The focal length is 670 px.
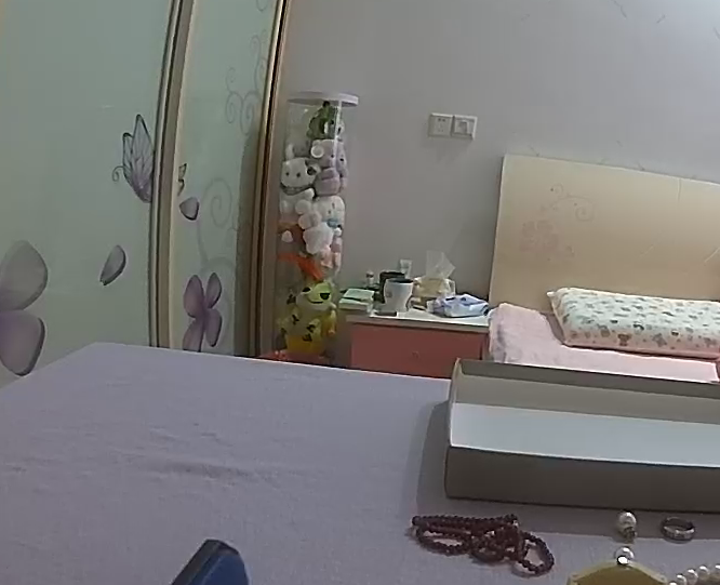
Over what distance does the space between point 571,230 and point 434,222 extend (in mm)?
504

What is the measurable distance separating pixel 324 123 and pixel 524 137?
728 mm

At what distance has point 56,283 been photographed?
1.23 meters

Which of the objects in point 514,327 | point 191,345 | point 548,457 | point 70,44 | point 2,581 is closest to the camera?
point 2,581

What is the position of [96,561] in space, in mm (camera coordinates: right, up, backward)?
(-146, -133, -310)

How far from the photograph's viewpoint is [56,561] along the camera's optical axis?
0.30 m

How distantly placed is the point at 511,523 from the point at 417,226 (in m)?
2.14

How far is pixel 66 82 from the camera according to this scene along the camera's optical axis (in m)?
1.17

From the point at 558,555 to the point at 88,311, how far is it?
1.25 metres

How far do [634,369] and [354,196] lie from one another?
1219 mm

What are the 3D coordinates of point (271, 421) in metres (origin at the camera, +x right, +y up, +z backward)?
(-0.071, -0.098, -0.514)

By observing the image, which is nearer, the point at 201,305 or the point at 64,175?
the point at 64,175

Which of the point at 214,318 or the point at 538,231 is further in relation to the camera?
the point at 538,231

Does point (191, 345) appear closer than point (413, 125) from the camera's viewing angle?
Yes

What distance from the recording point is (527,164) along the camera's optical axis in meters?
2.31

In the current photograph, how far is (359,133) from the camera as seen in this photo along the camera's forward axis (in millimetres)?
2435

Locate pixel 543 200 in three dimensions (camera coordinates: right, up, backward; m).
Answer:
(0.648, 0.338, -2.314)

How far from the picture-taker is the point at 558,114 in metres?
2.32

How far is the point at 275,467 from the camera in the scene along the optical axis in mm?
434

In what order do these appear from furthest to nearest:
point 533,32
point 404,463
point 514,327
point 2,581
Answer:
point 533,32 > point 514,327 > point 404,463 > point 2,581

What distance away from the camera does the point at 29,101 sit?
1059mm

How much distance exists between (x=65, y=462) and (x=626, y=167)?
2.30 meters

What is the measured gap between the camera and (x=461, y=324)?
212.2cm
